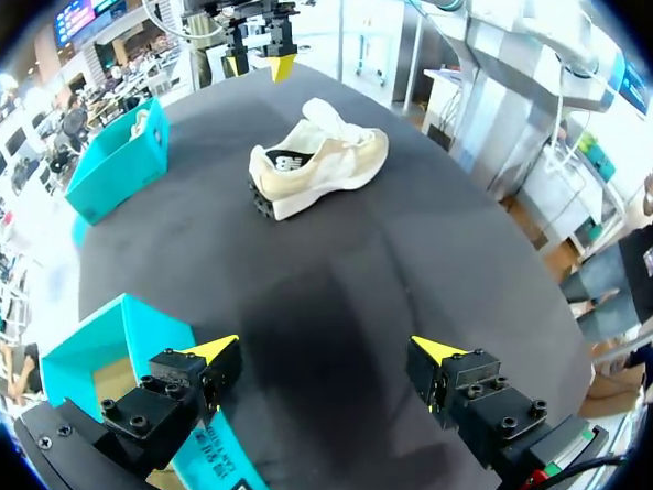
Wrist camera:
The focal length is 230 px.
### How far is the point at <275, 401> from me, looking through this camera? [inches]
I'd say 9.7 inches.

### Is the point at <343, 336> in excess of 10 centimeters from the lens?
yes

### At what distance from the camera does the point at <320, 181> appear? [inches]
The camera is 14.5 inches from the point at <320, 181>.

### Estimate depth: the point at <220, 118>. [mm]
Approximately 602 millimeters.

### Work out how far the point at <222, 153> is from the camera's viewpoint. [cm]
It's roughly 49.8 centimeters from the lens.

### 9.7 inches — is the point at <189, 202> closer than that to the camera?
no

